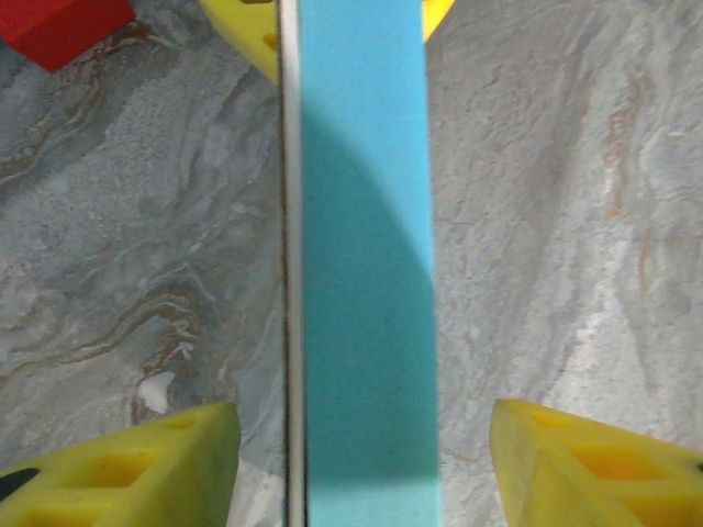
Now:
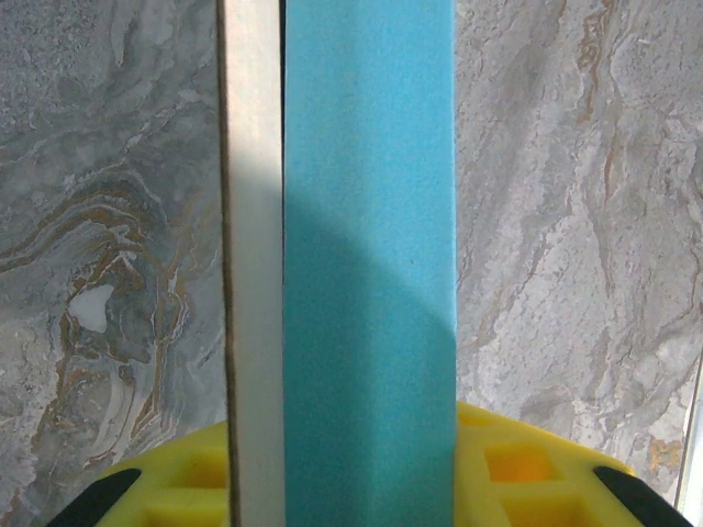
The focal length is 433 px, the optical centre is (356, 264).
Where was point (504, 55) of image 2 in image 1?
[526, 156]
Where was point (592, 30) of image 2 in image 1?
[618, 126]
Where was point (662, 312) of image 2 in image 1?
out of view
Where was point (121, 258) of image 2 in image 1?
[181, 349]
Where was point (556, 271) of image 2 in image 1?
[588, 369]
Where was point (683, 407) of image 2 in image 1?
out of view
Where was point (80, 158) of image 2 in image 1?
[152, 263]
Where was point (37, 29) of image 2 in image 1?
[127, 161]
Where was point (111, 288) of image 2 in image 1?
[172, 374]
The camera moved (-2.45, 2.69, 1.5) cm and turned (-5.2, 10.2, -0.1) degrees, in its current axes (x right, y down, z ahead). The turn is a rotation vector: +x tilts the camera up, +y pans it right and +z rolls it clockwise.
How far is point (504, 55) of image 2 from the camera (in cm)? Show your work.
Same point in image 1: (526, 156)
Lens distortion: small
Corrected for the turn = (526, 156) rotated by (5.2, -10.2, 0.1) degrees = (445, 120)
Parallax in y = 120 - 55 = 65 px
Pixels from centre = 120 - 264 = -144 px
Depth = (focal length * move down - pixels from centre * move ahead) / parallax = (433 * 2.69 - (-144) * 1.5) / 65 = (1164.77 - (-216)) / 65 = 1380.77 / 65 = 21.2 cm
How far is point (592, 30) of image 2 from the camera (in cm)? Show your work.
Same point in image 1: (618, 126)
Lens distortion: small
Corrected for the turn = (618, 126) rotated by (5.2, -10.2, 0.1) degrees = (529, 96)
Parallax in y = 96 - 30 = 66 px
Pixels from centre = 96 - 264 = -168 px
Depth = (focal length * move down - pixels from centre * move ahead) / parallax = (433 * 2.69 - (-168) * 1.5) / 66 = (1164.77 - (-252)) / 66 = 1416.77 / 66 = 21.5 cm
